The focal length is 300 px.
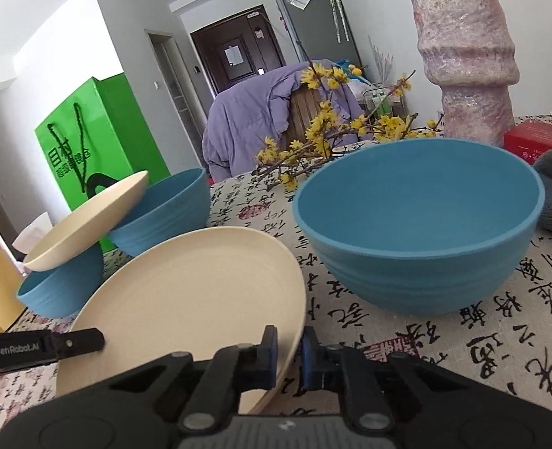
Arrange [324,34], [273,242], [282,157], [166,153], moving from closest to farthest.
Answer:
[273,242] < [282,157] < [324,34] < [166,153]

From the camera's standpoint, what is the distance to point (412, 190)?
0.208m

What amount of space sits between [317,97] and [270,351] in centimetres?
94.6

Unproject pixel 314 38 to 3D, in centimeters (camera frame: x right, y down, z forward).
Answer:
(33.0, -175.9, 239.6)

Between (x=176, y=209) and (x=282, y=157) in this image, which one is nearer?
(x=176, y=209)

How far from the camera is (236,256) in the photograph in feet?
0.703

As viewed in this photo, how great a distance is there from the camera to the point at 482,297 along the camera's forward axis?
0.391ft

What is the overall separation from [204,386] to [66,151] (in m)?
0.482

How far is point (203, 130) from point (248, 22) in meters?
1.875

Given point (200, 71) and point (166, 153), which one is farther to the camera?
point (200, 71)

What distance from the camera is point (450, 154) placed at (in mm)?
185

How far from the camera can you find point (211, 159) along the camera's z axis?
42.09 inches

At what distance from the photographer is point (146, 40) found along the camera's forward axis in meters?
2.631

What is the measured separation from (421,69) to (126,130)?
1388 millimetres

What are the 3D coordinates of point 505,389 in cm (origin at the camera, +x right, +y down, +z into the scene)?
(11.0, 7.4, 9.4)

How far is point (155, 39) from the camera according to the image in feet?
9.760

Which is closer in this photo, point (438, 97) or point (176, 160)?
point (438, 97)

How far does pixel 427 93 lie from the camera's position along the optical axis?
124.8cm

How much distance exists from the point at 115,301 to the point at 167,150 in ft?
9.287

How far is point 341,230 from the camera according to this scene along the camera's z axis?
0.655 feet

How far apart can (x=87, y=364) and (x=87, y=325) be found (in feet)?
0.115

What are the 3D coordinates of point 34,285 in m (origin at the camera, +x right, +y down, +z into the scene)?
(-0.349, 0.073, 0.319)

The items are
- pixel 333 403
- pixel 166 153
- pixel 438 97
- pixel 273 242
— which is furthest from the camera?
pixel 166 153
